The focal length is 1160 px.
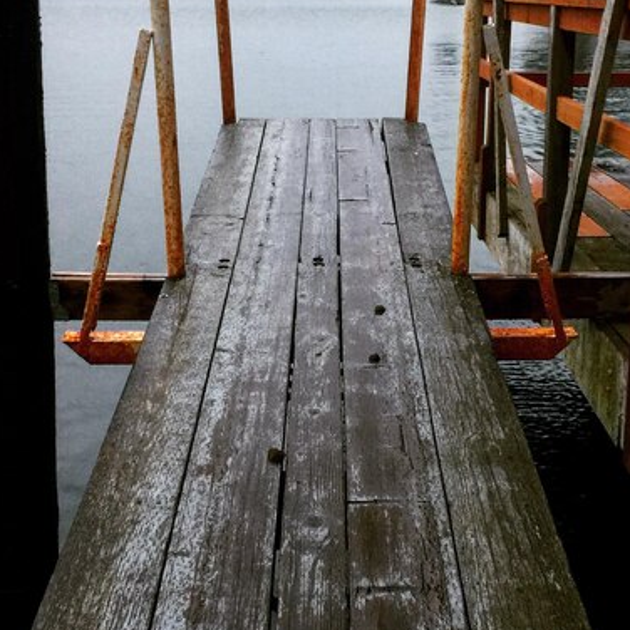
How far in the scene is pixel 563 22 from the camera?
5.49m

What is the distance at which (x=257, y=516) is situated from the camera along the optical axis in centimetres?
214

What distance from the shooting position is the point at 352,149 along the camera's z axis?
5091 millimetres

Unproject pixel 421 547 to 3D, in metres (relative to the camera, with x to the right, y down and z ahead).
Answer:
(0.19, 0.41, 2.04)

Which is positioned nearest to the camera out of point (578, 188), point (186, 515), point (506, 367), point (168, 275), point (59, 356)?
point (186, 515)

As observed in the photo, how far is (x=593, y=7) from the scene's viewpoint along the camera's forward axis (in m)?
4.92

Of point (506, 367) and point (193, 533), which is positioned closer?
point (193, 533)

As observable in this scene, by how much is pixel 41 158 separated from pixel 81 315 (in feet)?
2.61

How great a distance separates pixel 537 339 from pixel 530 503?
1647mm

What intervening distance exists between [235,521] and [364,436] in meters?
0.43

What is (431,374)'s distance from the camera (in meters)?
2.75

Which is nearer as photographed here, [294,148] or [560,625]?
[560,625]

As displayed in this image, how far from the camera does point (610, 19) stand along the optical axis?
4.24 metres

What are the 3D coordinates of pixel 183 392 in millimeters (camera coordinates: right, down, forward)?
(-304, 180, 2677)

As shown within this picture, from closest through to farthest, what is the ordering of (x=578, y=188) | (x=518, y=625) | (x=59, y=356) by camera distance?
1. (x=518, y=625)
2. (x=578, y=188)
3. (x=59, y=356)

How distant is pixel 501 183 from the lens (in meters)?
5.87

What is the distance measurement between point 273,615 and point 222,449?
1.98ft

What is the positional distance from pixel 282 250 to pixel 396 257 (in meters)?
0.38

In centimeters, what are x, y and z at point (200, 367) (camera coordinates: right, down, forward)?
(-28, 13, 281)

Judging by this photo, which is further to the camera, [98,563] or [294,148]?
[294,148]

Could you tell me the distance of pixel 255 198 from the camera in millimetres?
4356

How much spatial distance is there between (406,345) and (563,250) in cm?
211

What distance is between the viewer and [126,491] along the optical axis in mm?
2241
